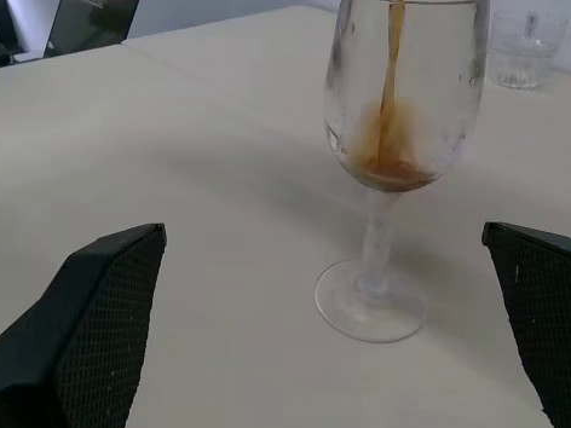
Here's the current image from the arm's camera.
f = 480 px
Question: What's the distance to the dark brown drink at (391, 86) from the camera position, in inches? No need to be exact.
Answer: 7 in

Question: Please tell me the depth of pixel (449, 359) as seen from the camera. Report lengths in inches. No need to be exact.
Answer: 10 in

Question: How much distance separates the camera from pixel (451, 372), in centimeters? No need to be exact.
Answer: 25 cm

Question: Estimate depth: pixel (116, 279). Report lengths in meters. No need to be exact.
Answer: 0.07 m

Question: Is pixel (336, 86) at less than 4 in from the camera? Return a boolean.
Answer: false

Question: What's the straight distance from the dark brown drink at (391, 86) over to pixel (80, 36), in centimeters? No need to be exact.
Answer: 96 cm

